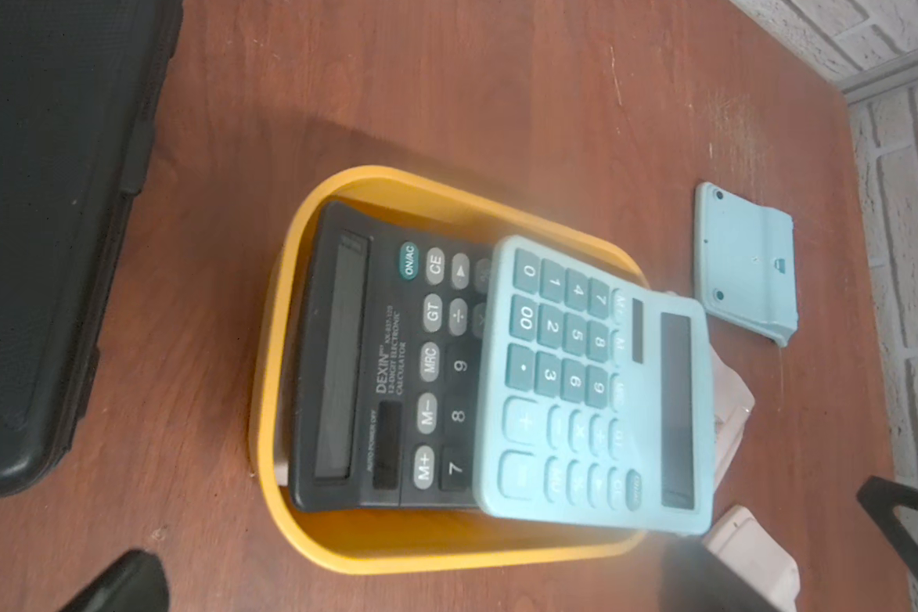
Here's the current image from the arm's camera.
Would sliding the black calculator located at (394, 290) leftward in the image start closing the horizontal gap to the light blue calculator located at (598, 411)? no
Panning a tight window horizontally from the light blue calculator located at (598, 411) toward the black calculator located at (394, 290): is that a pan to the right or left? left
